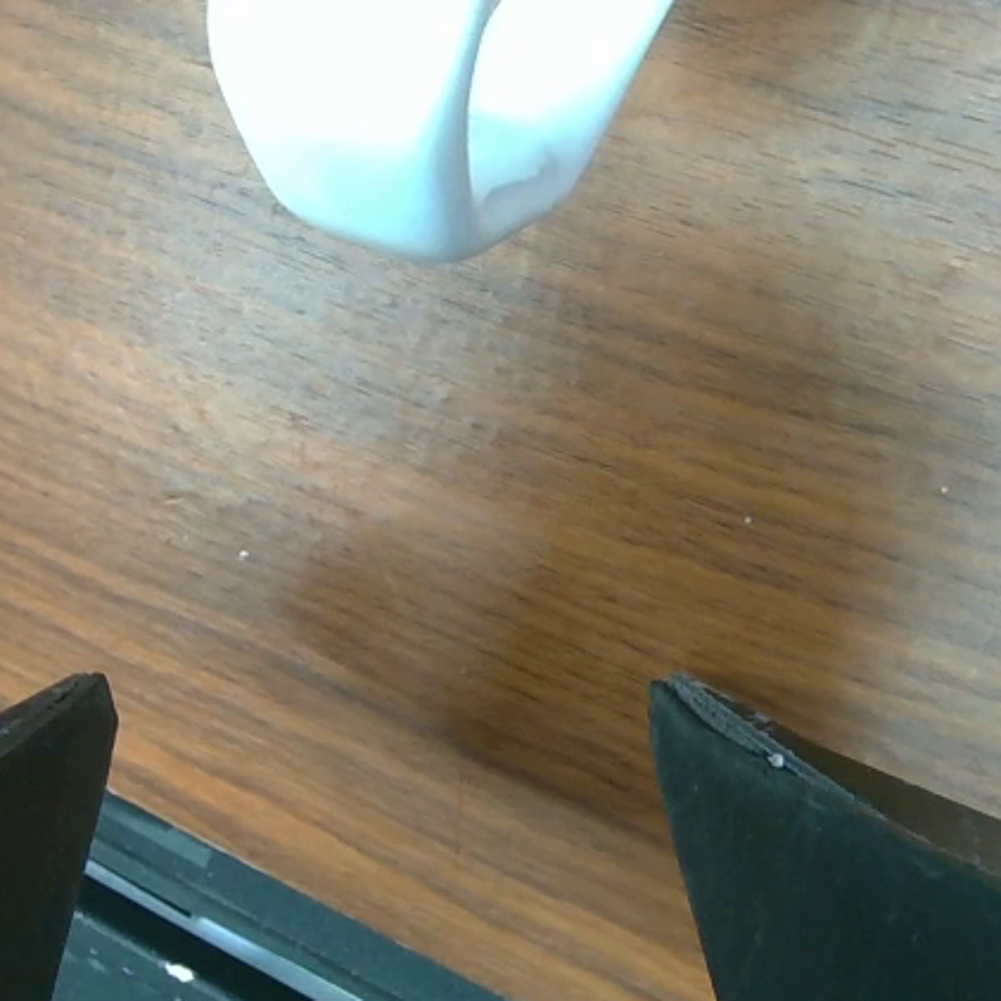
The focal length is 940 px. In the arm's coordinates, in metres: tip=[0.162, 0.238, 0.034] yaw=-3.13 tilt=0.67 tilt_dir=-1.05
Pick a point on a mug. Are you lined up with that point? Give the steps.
Mug: pixel (425, 117)
Spot straight below the gripper: (427, 640)
Gap right in the image ≈ 0.033 m
Gap up in the image ≈ 0.071 m
Image right, in the arm's axes = (cos(yaw), sin(yaw)) = (cos(-3.13), sin(-3.13)) = (-1.000, -0.012)
Image up, in the arm's axes = (-sin(yaw), cos(yaw)) = (0.012, -1.000)
Move = gap right · image right + gap up · image up = 0.033 · (-1.000, -0.012) + 0.071 · (0.012, -1.000) = (-0.032, -0.071) m
New position = tip + move = (0.162, 0.238) + (-0.032, -0.071) = (0.130, 0.167) m
Distance to move = √((-0.032)² + (-0.071)²) = 0.078 m
Lined up (within 0.02 m)? 0.078 ≥ 0.02, so no
